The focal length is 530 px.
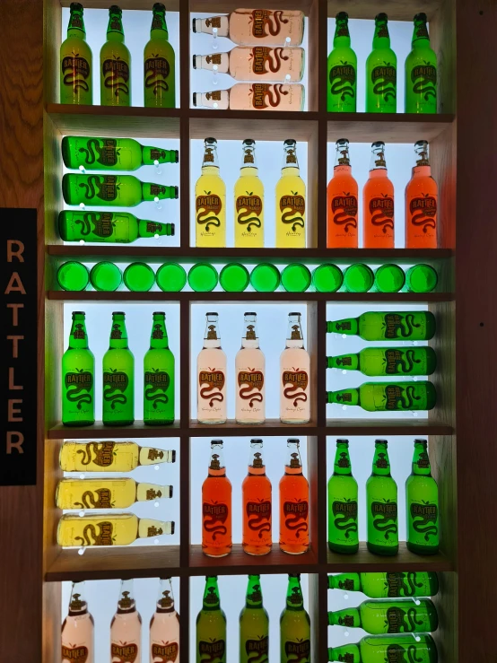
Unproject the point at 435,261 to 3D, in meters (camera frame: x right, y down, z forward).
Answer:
(0.51, -0.19, 1.43)

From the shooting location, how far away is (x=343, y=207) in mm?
1369

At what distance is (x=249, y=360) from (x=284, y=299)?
0.19 m

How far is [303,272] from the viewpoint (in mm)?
1347

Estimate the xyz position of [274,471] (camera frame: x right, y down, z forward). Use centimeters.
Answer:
(7, 41, 154)

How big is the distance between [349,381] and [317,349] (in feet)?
0.56

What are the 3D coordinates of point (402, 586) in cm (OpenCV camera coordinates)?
(40, 66, 137)

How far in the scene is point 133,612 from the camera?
1309mm

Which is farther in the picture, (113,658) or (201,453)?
(201,453)

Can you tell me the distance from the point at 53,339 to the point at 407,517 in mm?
1039

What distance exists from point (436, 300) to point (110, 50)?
1042 mm

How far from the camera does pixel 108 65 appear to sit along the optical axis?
134 cm

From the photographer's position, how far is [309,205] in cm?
147

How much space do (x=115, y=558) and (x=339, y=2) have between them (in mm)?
1568

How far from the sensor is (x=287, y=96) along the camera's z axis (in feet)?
4.52

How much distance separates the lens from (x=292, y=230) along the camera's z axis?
1.36 meters

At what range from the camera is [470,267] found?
133cm

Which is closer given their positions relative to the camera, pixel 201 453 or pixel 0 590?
pixel 0 590

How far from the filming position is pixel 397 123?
1349 millimetres

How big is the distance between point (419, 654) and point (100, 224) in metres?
1.36
